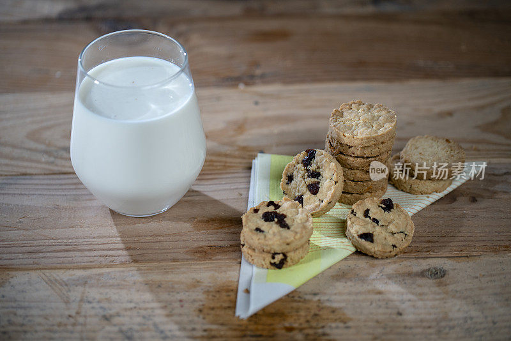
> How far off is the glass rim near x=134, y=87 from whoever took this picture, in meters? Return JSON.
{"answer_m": 0.48}
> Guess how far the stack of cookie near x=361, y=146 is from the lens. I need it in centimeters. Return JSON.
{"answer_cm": 54}
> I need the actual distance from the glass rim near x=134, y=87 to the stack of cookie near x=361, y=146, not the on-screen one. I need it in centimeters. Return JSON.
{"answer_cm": 16}
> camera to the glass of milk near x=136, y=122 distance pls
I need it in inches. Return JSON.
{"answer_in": 19}
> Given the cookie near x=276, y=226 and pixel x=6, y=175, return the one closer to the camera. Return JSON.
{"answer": "cookie near x=276, y=226"}
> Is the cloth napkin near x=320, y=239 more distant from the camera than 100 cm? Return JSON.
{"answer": false}
